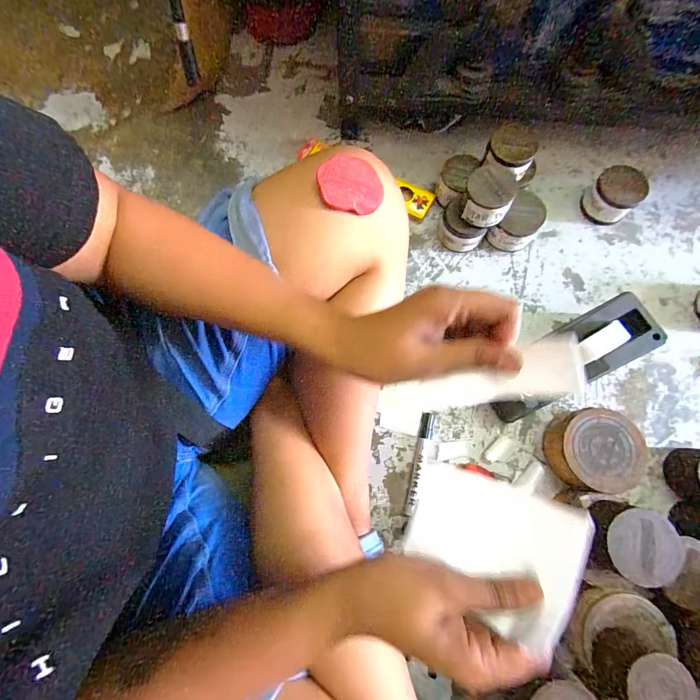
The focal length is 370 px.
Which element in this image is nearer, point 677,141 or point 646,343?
point 646,343

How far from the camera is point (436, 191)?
61.2 cm

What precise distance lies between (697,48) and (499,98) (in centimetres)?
24.4

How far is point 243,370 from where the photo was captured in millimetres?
381

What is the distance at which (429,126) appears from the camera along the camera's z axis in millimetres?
633

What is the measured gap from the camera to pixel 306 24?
2.027ft

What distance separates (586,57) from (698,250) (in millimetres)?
332

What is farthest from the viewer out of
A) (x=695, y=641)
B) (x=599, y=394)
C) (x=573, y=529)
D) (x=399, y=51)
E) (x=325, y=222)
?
(x=399, y=51)

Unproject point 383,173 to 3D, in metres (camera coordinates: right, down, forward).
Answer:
(0.032, -0.169, 0.352)

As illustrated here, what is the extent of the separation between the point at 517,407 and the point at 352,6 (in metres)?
0.630

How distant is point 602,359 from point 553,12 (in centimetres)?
44.8

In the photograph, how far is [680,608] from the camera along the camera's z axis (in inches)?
16.26

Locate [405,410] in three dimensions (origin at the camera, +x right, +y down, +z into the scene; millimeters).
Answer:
(79, 86, 524)

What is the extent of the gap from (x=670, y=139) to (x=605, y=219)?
7.43 inches

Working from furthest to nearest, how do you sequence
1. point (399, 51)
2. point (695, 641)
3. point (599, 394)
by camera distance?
point (399, 51), point (599, 394), point (695, 641)

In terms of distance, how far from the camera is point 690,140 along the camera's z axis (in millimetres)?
581

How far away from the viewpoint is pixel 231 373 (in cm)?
36.9

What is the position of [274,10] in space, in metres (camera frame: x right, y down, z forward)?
(-0.129, -0.582, 0.632)

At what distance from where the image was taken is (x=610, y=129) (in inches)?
23.19

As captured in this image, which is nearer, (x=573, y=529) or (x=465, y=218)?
(x=573, y=529)

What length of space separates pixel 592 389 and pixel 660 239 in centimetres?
27.2

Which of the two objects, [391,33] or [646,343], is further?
[391,33]

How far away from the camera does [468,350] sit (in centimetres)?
23.9
